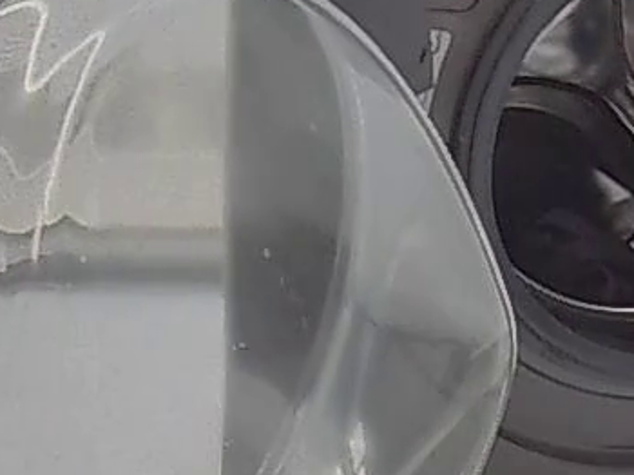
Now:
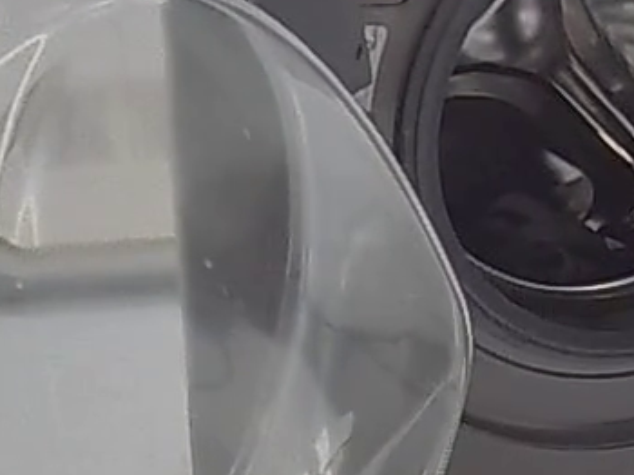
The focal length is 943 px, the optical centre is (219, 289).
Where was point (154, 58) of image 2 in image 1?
[217, 50]
